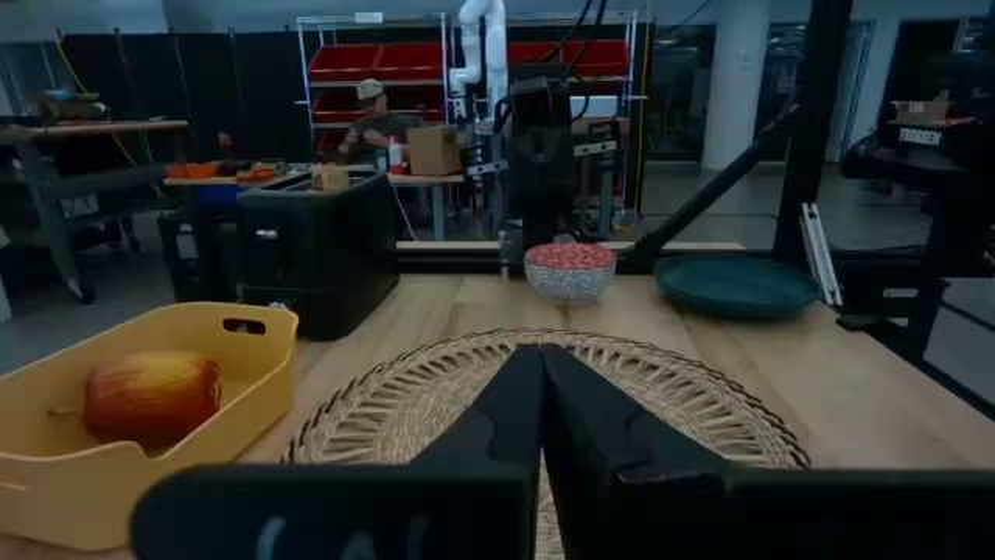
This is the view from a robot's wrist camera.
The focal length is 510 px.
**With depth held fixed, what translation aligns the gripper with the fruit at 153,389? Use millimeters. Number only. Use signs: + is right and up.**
-265, -140

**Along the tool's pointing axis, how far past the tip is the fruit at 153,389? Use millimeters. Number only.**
218

